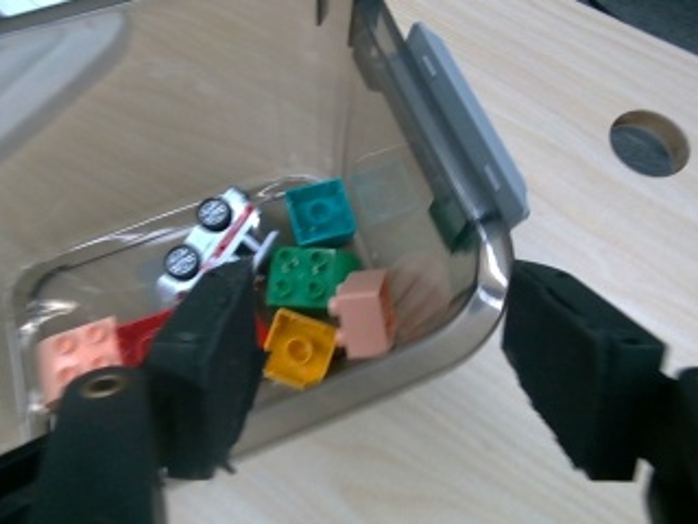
Measure how far the point at column 629, row 221 and the point at column 563, row 29 are from each other. Report lengths in millimetres. Just the number. Answer: 150
Looking at this photo, what's the depth of the point at column 616, row 180 in millimetres? Just the number. Answer: 294
Given the point at column 295, row 474 and the point at column 688, row 258, return the one closer to the camera. Answer: point at column 295, row 474
Between the point at column 563, row 29 and the point at column 561, row 197, which is further from where the shot was taken? Answer: point at column 563, row 29
How far into the scene is the point at column 629, row 221, counting from the camera in millimetres? Just the number. Answer: 285
How far is the point at column 118, row 197 from where the picture was taken in millimetres? Just the number. Answer: 283
